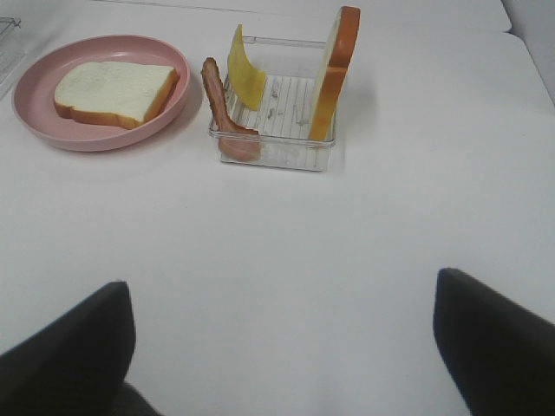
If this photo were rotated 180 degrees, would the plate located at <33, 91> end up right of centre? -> yes
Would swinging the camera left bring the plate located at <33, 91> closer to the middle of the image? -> yes
